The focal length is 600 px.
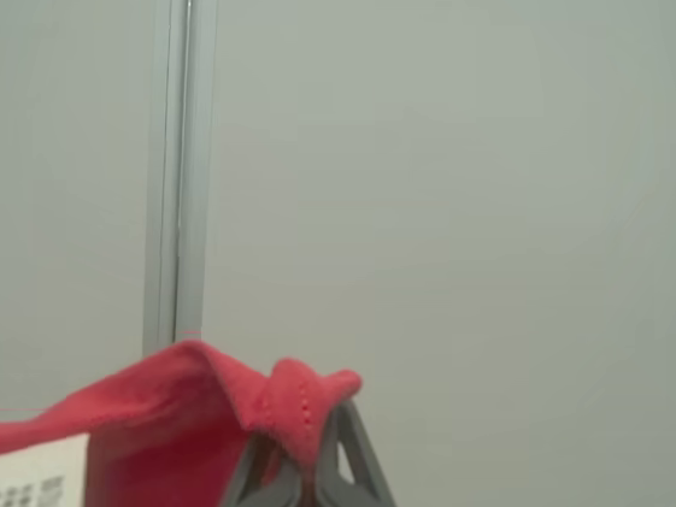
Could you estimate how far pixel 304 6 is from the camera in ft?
2.38

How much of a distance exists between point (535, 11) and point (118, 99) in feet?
1.58

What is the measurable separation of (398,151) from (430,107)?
60mm

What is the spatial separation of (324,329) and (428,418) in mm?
162

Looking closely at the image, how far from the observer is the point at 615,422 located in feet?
2.28

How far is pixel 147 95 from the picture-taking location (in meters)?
0.71

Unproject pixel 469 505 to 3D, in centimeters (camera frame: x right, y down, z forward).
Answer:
(15.6, 29.8, 67.6)

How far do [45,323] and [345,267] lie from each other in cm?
36.4

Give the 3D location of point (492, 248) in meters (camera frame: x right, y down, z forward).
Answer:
(0.177, -0.003, 0.711)

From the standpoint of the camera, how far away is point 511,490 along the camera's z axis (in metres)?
0.68

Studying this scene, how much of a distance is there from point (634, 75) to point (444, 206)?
254 mm

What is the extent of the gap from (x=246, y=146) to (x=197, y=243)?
126 mm

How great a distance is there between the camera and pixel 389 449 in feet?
2.23

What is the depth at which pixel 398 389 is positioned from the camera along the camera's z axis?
69.1 cm

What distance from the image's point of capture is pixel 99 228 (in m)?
0.70

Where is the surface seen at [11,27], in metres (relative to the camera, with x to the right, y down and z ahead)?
(-0.377, -0.260, 0.704)

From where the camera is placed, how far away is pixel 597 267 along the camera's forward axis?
71.0 centimetres

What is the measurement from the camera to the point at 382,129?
71.6 cm
